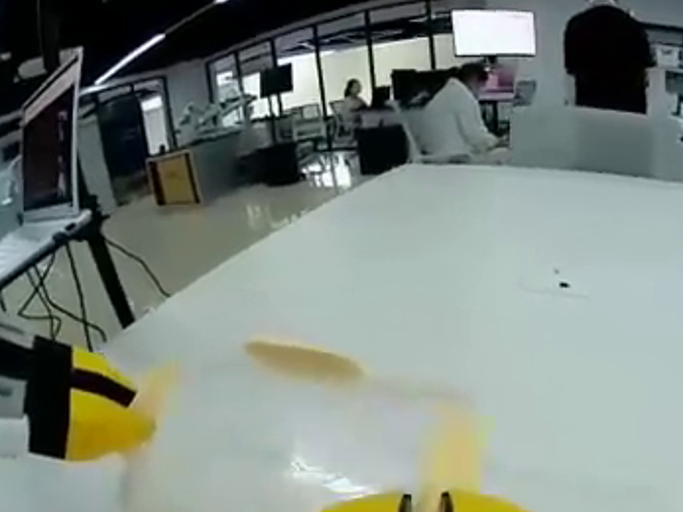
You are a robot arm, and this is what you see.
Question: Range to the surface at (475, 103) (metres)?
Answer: 2.046 m

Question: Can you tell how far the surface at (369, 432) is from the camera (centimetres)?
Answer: 25.7 cm

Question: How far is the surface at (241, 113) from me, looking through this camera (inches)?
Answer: 191.6 in

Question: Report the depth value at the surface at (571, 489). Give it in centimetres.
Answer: 19.0 cm

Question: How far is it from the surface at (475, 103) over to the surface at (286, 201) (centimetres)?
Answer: 201.1 cm

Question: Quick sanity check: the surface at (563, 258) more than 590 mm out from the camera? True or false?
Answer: False

